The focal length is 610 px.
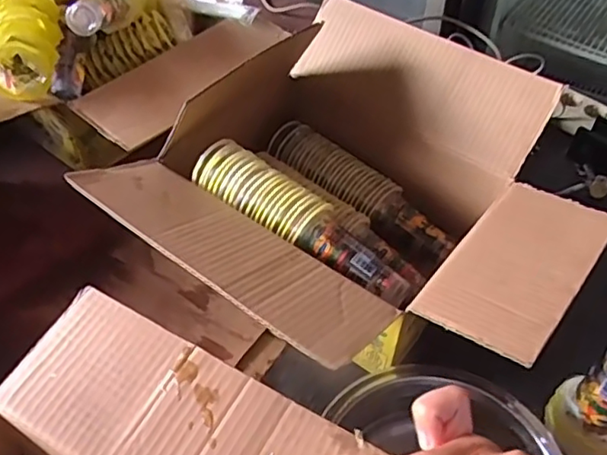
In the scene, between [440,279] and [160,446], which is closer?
[160,446]

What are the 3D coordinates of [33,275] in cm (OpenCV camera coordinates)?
(-33.1, 5.8, 74.6)

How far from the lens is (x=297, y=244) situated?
0.630 m

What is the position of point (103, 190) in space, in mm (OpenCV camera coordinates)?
(-192, -36, 587)

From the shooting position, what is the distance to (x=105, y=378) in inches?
19.21

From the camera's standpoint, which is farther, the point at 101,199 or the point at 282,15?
the point at 282,15

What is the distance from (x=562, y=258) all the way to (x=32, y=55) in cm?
63.5

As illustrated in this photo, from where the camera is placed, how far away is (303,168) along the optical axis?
0.796m

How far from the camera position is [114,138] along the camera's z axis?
0.742m

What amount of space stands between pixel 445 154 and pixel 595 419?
1.088 feet

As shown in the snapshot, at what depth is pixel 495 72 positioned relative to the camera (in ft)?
2.311

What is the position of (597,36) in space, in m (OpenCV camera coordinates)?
(0.624, -0.407, 1.276)

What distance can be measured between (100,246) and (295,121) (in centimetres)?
30.3

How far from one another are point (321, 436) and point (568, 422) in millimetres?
286

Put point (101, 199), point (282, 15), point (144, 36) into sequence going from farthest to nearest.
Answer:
point (282, 15) → point (144, 36) → point (101, 199)

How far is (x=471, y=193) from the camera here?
0.746 m

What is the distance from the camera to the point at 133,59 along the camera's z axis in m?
0.877

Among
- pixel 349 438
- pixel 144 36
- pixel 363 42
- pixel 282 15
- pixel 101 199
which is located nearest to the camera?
pixel 349 438

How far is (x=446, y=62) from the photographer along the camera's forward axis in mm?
730

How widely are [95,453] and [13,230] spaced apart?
0.430 metres

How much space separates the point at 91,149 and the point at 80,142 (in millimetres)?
16

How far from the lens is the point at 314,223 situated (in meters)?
0.625

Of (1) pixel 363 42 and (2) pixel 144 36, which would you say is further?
(2) pixel 144 36
